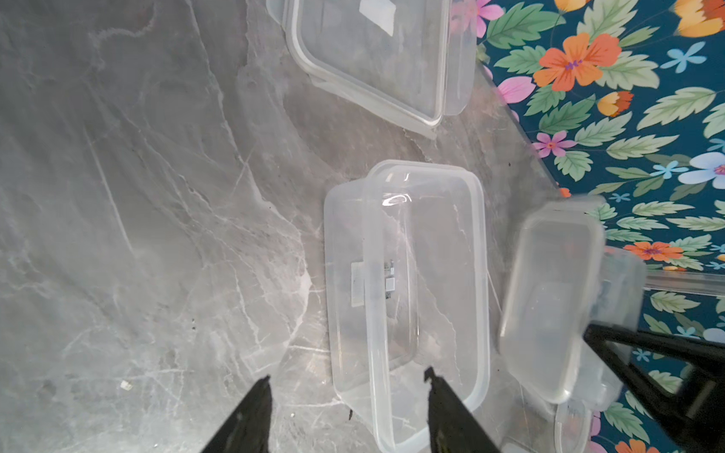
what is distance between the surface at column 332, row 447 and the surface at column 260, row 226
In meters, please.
0.175 m.
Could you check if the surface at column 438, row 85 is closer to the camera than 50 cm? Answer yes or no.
Yes.
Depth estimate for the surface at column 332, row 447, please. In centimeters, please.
22.6 cm.
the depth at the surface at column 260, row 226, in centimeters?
19.6 cm.
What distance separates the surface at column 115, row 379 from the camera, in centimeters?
14.8 cm.
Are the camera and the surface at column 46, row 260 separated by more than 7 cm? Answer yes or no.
Yes.
